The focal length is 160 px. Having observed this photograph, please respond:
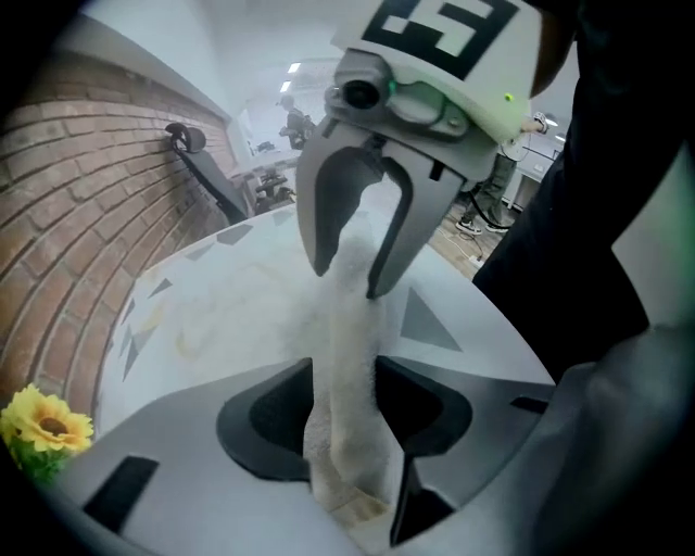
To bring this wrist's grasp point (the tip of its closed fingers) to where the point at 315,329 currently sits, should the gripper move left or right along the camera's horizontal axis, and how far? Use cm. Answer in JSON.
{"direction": "left", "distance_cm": 3.3}

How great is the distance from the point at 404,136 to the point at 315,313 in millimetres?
154

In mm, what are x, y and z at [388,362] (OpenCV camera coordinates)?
(27, 49, 87)

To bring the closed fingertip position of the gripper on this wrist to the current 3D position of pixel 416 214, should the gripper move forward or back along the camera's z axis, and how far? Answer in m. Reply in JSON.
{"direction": "back", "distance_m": 0.028}

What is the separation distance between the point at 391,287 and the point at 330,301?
74mm

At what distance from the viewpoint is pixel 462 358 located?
0.110 metres

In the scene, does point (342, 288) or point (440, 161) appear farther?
point (342, 288)

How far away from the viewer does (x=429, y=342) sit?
0.125 metres

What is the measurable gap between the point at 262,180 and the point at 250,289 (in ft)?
4.195

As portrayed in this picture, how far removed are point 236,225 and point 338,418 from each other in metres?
0.390

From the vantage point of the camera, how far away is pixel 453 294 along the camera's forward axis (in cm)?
15.2

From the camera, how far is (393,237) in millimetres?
92

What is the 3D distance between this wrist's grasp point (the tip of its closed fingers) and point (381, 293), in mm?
47

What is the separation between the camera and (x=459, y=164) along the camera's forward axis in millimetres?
63

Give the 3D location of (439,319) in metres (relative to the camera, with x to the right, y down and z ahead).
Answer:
(0.090, 0.038, 0.137)

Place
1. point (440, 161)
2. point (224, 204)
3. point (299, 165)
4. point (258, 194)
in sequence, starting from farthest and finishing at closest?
point (258, 194)
point (224, 204)
point (299, 165)
point (440, 161)

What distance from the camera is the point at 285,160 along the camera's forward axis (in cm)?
104.8

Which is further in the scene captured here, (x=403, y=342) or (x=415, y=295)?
(x=415, y=295)

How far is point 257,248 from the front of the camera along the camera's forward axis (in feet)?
0.803

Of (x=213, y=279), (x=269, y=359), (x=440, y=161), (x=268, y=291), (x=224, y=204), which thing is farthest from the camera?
(x=224, y=204)

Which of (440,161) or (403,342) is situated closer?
(440,161)

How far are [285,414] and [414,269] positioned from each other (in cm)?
17.8

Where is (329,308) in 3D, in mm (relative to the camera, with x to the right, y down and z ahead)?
(-13, 30, 158)

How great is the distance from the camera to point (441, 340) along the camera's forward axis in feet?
0.407

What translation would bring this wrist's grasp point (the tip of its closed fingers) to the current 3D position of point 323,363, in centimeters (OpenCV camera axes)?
(-2.4, 1.4, 1.2)

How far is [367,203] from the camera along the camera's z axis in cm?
31.0

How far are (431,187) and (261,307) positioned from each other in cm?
18.4
